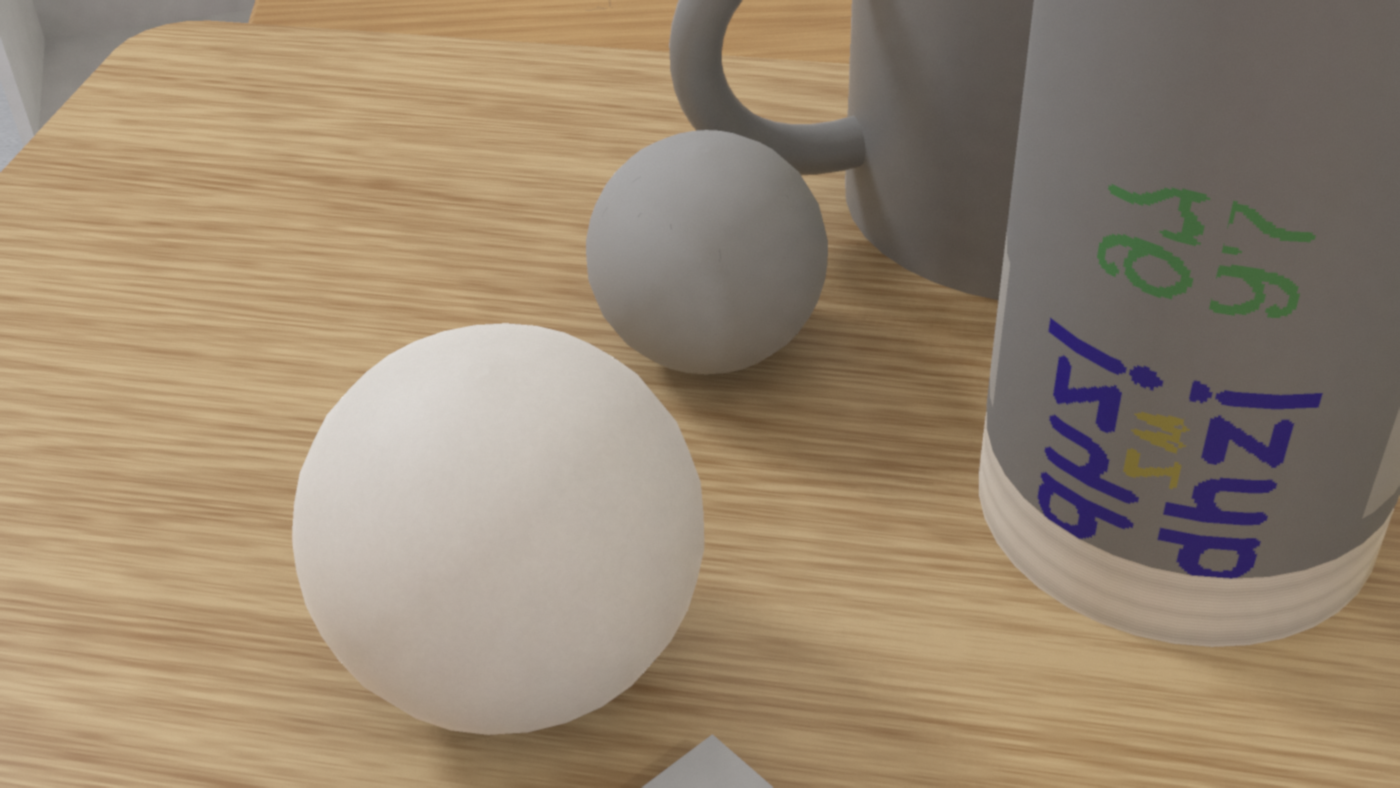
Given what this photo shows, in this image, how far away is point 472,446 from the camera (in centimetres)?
20.1

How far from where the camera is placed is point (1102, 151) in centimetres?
20.2

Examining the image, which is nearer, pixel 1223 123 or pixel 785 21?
pixel 1223 123

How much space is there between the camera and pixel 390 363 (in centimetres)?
21.6

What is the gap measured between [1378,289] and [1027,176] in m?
0.048

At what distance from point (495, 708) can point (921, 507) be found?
89mm

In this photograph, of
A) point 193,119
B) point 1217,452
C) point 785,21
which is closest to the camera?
point 1217,452

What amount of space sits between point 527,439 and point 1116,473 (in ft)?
0.278

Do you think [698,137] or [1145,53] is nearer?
[1145,53]

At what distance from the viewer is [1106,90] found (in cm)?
19.8

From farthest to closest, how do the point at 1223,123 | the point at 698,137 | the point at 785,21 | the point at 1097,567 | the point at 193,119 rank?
the point at 785,21
the point at 193,119
the point at 698,137
the point at 1097,567
the point at 1223,123

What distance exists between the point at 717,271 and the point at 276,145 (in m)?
0.139

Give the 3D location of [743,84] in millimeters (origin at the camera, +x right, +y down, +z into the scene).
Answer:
(10, -71, 374)

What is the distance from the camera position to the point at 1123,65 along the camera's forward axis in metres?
0.193

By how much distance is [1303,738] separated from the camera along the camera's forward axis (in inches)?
9.06

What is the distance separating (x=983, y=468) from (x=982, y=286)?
0.056 m

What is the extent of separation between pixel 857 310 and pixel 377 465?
0.423 feet

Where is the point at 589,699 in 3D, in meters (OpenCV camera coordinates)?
(-0.015, 0.040, 0.214)

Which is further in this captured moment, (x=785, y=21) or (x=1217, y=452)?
(x=785, y=21)

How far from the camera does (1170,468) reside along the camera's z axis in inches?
8.77

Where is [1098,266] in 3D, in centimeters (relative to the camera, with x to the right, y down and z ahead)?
(5.2, -1.7, 21.2)

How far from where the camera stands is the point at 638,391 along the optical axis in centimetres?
21.8

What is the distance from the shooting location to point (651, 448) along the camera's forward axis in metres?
0.212
